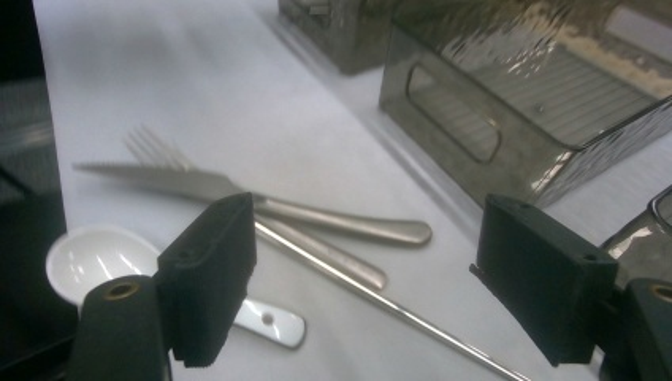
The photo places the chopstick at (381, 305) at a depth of 19.1cm.
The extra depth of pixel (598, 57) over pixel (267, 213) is 14.5cm.
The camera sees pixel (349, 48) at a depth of 30.6cm.
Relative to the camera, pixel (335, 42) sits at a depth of 31.5cm.
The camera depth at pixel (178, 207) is 22.4cm.
